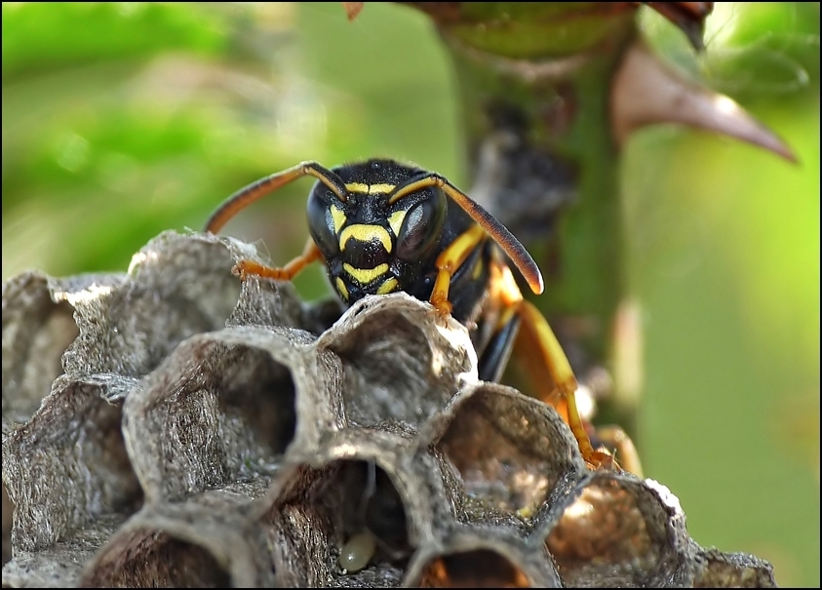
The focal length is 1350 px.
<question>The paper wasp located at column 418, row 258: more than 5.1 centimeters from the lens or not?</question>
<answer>No.</answer>
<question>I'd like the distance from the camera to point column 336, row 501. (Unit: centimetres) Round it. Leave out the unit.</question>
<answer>3</answer>
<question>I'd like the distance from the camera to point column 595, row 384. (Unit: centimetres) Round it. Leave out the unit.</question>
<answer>4</answer>
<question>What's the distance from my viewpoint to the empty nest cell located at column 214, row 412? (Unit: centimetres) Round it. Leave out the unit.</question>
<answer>3</answer>
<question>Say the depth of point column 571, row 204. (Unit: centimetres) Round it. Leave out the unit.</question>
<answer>4</answer>
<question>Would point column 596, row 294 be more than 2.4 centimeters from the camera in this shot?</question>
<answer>Yes.</answer>
